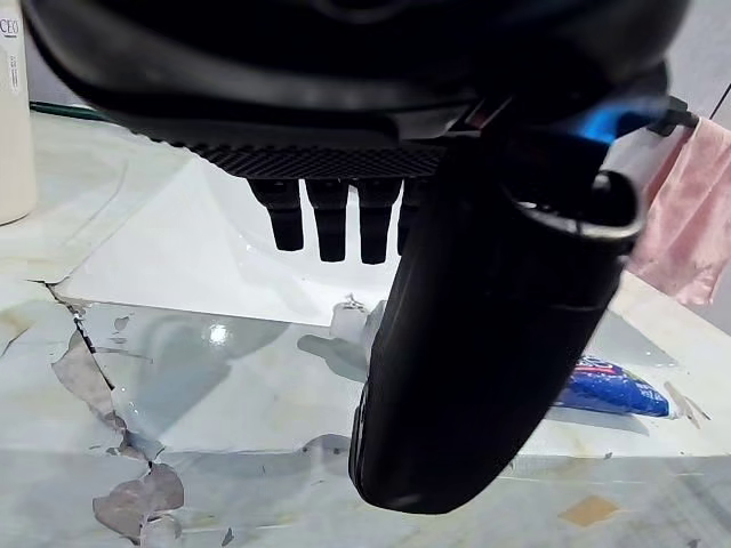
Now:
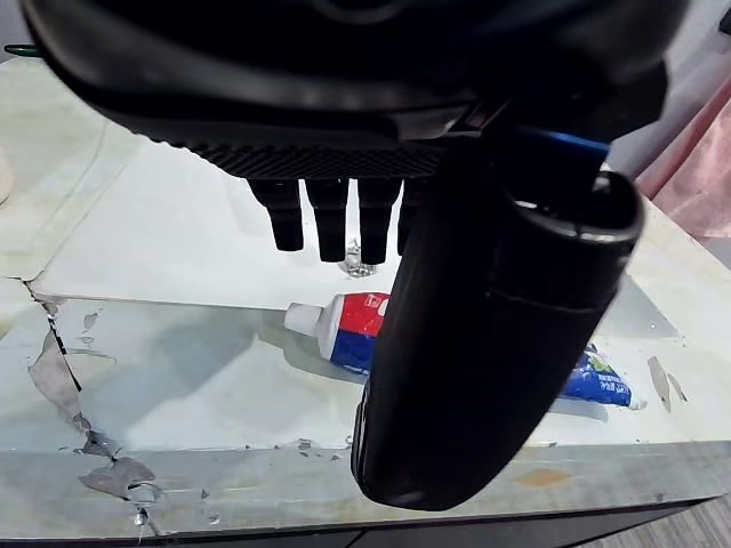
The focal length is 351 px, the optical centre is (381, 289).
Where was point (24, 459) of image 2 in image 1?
[38, 465]
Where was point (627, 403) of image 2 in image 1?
[666, 412]
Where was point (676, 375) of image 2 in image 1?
[692, 397]
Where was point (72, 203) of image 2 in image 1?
[95, 225]
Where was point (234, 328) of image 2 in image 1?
[274, 337]
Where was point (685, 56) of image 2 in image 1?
[627, 149]
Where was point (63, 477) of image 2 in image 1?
[73, 499]
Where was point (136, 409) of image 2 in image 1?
[179, 408]
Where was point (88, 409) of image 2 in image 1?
[122, 407]
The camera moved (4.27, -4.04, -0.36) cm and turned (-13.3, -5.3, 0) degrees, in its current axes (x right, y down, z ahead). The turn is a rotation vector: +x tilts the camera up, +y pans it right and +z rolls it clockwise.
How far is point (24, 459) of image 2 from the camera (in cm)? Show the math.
Match in image 1: (38, 465)
Lens distortion: small
With the camera's turn undone = (38, 465) rotated by (13.3, 5.3, 0) degrees = (119, 363)
Parallax in y = 363 - 459 = -96 px
Pixels from centre = 363 - 289 = 74 px
Depth = (focal length * move down - pixels from centre * move ahead) / parallax = (351 * (-4.04) - 74 * (-0.36)) / (-96) = (-1418.04 - (-26.64)) / (-96) = -1391.4 / (-96) = 14.5 cm
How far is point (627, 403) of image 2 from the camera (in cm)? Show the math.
Match in image 1: (666, 412)
Lens distortion: small
With the camera's turn undone = (666, 412) rotated by (13.3, 5.3, 0) degrees = (706, 332)
Parallax in x = 706 - 627 = 79 px
Pixels from centre = 706 - 381 = 325 px
Depth = (focal length * move right - pixels from centre * move ahead) / parallax = (351 * 4.27 - 325 * (-0.36)) / 79 = (1498.77 - (-117)) / 79 = 1615.77 / 79 = 20.5 cm
